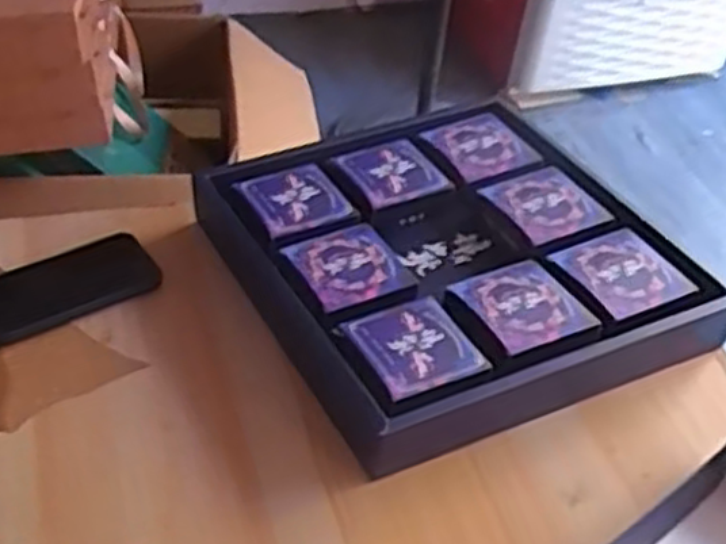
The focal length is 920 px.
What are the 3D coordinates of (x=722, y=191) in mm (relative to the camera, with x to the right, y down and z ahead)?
(939, -207, 2621)

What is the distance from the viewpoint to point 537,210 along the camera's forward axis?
2.852 ft

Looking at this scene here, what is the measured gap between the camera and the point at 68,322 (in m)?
0.765

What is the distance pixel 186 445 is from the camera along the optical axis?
0.695 m

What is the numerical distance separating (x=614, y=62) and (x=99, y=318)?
2327mm

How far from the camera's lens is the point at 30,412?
2.248ft

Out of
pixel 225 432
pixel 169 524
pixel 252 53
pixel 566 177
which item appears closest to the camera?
pixel 169 524

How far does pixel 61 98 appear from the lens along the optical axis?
1316 millimetres

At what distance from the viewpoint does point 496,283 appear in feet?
2.566

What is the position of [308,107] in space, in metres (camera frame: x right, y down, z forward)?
(-0.119, -0.339, 1.941)

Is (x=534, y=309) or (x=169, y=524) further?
(x=534, y=309)

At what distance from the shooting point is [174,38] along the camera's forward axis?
76.66 inches

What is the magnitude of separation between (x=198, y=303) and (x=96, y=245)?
0.109 meters

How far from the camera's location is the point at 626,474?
716 mm

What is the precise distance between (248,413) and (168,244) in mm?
211

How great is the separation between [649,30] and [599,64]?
155mm

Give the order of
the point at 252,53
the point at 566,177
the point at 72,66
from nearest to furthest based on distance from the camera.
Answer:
the point at 566,177 → the point at 72,66 → the point at 252,53

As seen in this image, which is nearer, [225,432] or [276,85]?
[225,432]

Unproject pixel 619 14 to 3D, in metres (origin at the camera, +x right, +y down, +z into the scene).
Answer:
(0.692, -0.704, 2.714)

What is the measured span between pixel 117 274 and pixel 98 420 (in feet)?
0.532

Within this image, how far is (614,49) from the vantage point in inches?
109.14

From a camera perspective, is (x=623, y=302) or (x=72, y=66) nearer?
(x=623, y=302)

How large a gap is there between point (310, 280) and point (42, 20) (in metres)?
0.685
